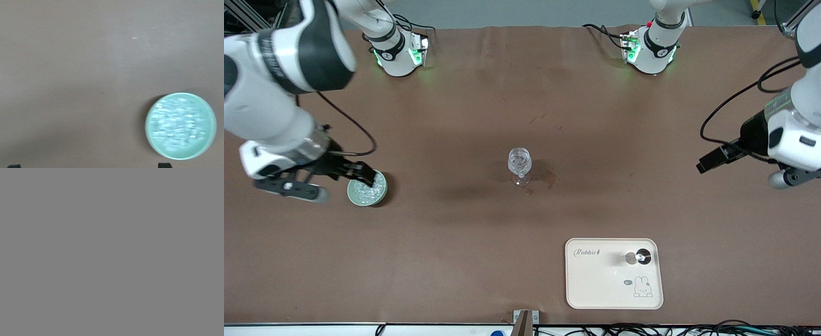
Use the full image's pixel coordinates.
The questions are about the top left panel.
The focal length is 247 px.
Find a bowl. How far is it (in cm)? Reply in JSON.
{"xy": [181, 126], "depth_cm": 51.2}
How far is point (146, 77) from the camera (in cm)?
53.1
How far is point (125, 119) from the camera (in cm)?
53.6
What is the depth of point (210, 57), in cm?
52.8
